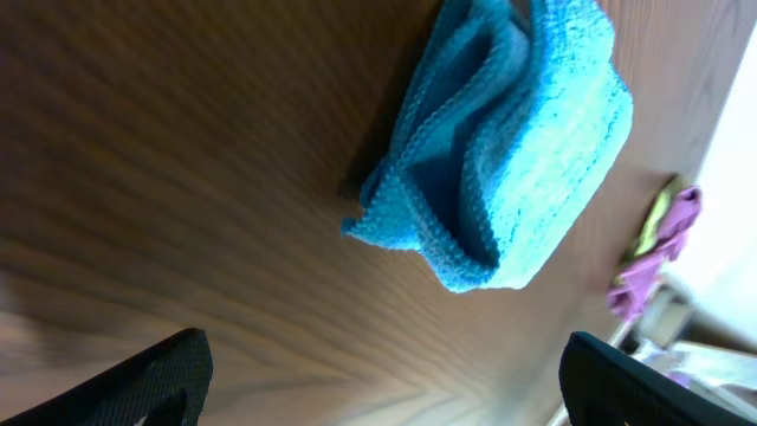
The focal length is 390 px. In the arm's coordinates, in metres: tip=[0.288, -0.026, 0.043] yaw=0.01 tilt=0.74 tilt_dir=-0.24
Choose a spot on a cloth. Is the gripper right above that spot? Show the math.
Cloth: pixel (513, 124)
Spot straight below the gripper: (265, 235)
Error right in the picture: about 0.072 m
Error up in the picture: about 0.034 m
Picture right, in the arm's axes = (cos(yaw), sin(yaw)) = (cos(0.01), sin(0.01)) = (1.000, 0.010)
Picture up, in the arm's axes = (-sin(yaw), cos(yaw)) = (-0.010, 1.000)
Move = error right * picture right + error up * picture up = 0.072 * (1.000, 0.010) + 0.034 * (-0.010, 1.000) = (0.072, 0.035) m
New position = tip + move = (0.288, -0.026) + (0.072, 0.035) = (0.360, 0.009) m
Distance to move = sqrt(0.072^2 + 0.035^2) = 0.080 m
Lined up (within 0.02 m)? 0.080 >= 0.02, so no
